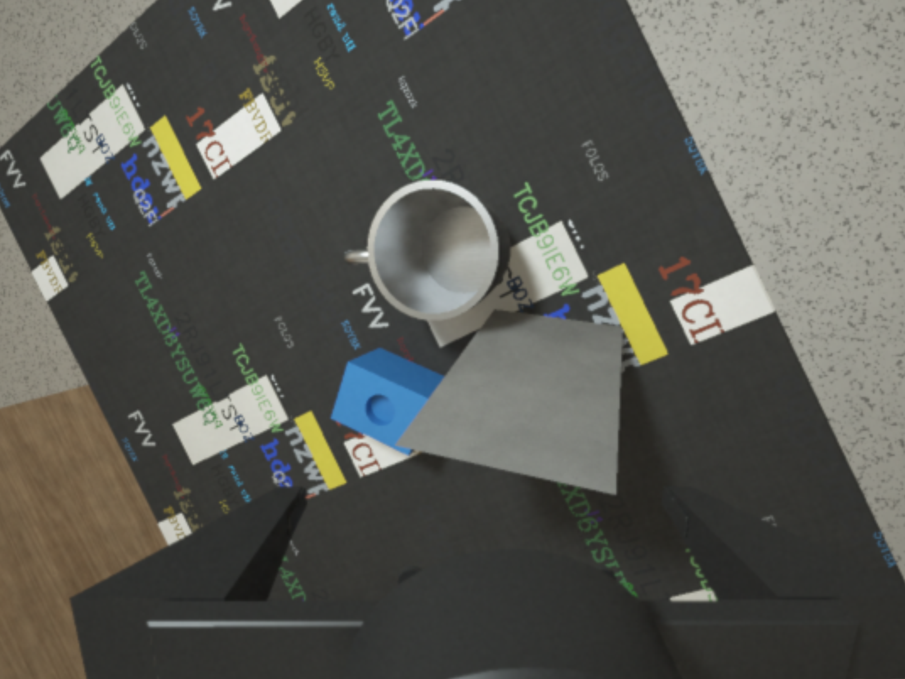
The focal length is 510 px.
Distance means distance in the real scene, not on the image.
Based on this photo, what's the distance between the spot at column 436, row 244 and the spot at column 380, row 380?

about 12 cm

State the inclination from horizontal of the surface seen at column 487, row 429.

about 78 deg

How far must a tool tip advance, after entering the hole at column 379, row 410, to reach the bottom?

about 1 cm

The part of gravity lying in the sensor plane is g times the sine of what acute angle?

about 20 deg

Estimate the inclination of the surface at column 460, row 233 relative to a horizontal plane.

about 0 deg

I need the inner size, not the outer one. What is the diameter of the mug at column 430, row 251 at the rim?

about 8 cm

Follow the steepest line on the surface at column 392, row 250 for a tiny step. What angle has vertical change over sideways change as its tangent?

about 86 deg

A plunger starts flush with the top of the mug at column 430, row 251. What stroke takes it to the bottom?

about 7 cm

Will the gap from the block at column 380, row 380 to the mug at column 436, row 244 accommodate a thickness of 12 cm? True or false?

false

